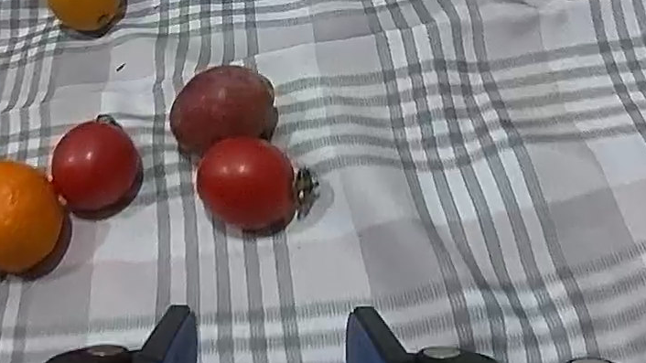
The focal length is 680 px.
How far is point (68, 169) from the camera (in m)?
0.256
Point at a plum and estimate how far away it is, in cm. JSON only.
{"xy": [225, 102], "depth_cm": 25.1}
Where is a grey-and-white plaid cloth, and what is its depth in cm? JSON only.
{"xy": [621, 48], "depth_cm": 26.8}
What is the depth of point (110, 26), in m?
0.343
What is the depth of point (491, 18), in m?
0.278
